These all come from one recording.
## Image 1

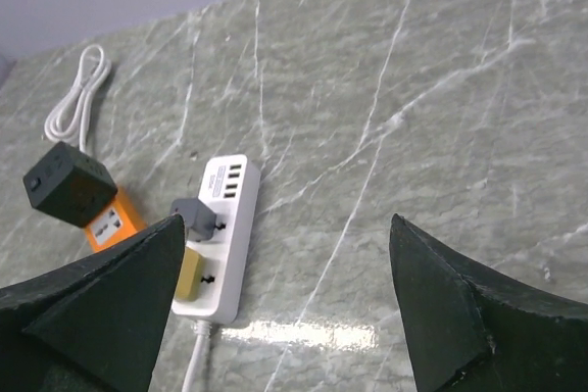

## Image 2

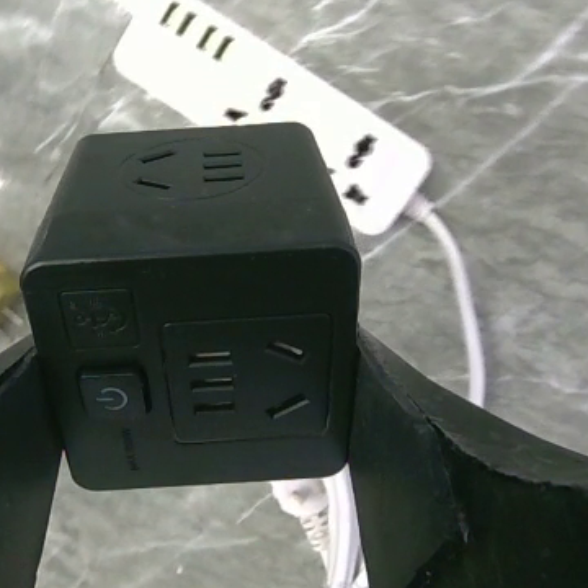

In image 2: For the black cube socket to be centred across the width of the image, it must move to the right.
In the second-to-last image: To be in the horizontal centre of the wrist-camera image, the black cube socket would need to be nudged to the right.
